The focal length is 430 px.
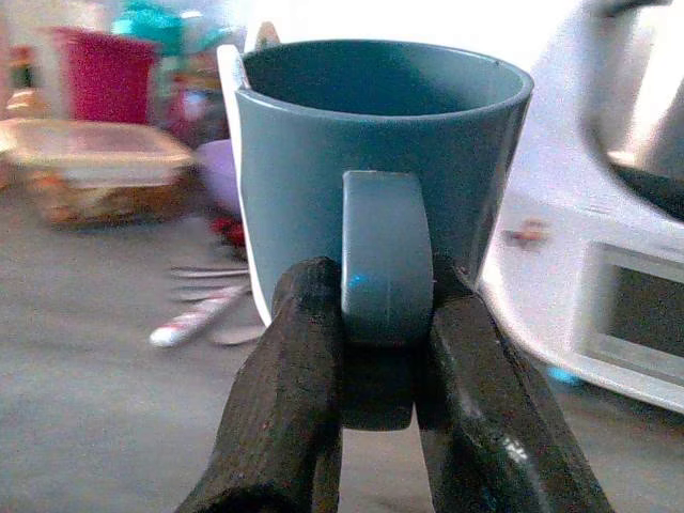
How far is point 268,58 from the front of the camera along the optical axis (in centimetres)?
13.0

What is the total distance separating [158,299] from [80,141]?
7.18 inches

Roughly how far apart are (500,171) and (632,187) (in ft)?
0.86

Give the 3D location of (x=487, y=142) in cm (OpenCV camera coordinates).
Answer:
(3.1, -2.3, 9.2)

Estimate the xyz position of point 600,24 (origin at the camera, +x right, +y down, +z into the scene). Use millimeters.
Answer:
(199, -174, 332)

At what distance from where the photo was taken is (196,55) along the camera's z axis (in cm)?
52.3

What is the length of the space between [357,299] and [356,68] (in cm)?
10.5

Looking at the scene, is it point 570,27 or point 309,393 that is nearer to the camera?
point 309,393

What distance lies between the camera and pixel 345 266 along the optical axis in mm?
70

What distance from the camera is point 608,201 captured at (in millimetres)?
301

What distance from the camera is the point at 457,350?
64mm

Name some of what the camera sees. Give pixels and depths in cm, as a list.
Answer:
- blue mug (378, 161): 8.3 cm

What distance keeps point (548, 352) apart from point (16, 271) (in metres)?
0.36

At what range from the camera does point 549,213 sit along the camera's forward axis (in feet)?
0.99

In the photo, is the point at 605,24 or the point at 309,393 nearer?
the point at 309,393

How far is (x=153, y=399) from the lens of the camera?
0.703ft

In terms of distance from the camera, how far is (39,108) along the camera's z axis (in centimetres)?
42.5

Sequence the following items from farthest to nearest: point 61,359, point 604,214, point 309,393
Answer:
point 604,214
point 61,359
point 309,393
